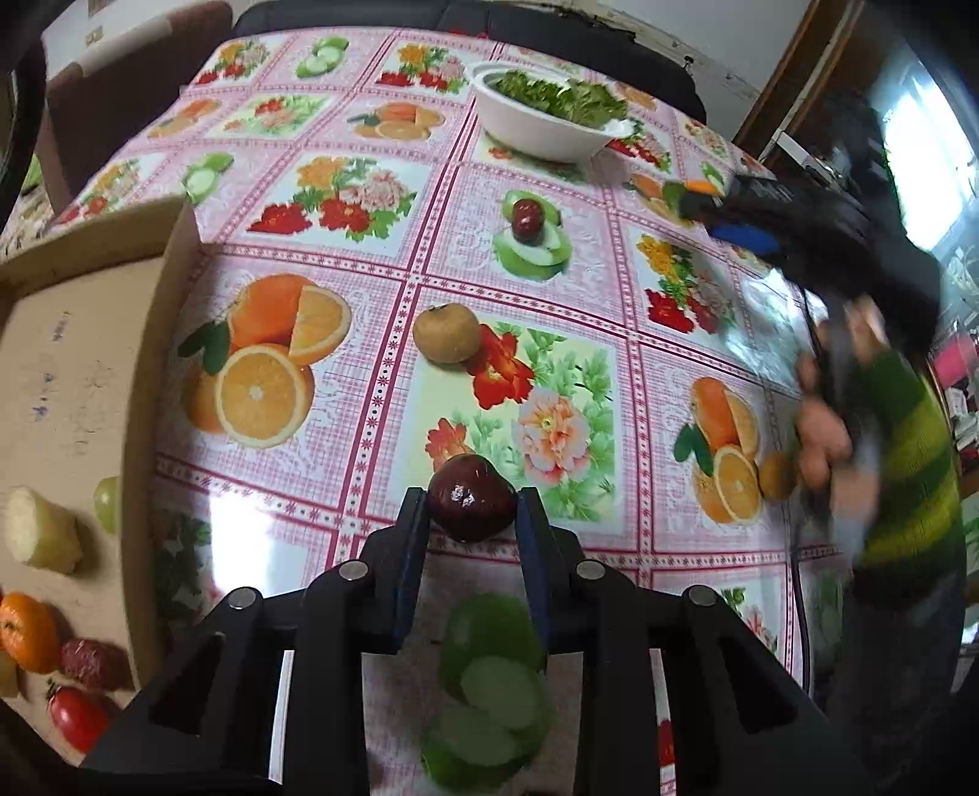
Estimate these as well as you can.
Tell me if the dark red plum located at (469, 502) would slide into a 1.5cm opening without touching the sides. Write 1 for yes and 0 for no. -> 0
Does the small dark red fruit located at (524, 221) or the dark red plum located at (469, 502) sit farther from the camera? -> small dark red fruit
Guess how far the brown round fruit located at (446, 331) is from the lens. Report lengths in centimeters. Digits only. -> 14.6
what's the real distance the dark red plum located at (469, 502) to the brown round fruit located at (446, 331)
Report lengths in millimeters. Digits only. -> 68
